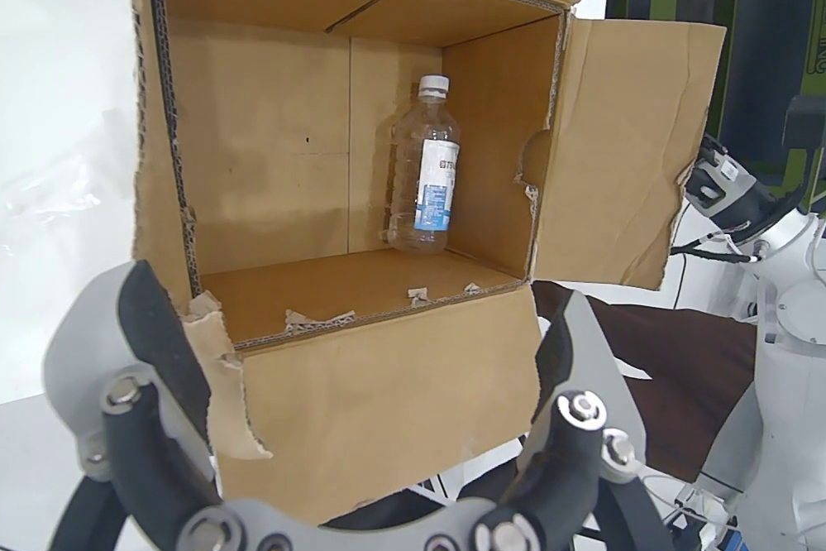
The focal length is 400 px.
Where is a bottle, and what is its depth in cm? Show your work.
Position in the image: (426, 136)
Edges: (420, 253), (428, 76)
Span in the image = sqrt((428 - 420)^2 + (253 - 76)^2) = 177 px
True span ≈ 18.2 cm
Depth = focal length * true span / span in the image = 400 * 18.2 / 177 = 41.1 cm
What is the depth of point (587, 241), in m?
0.375
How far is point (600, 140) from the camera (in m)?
0.341
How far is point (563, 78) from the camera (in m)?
0.327
